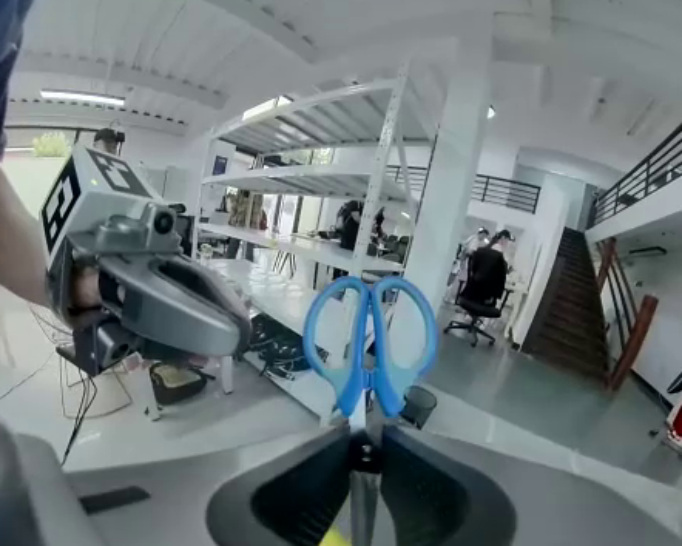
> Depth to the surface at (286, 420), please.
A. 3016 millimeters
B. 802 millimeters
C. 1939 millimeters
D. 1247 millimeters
D
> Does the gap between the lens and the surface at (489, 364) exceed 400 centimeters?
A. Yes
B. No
B
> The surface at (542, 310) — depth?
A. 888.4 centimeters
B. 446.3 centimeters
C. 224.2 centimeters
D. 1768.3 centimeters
C
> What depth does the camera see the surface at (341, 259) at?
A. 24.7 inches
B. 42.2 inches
B
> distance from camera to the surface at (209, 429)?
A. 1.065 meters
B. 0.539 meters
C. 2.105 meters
A
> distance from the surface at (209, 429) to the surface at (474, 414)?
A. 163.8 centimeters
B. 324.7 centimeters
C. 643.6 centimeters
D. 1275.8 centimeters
A
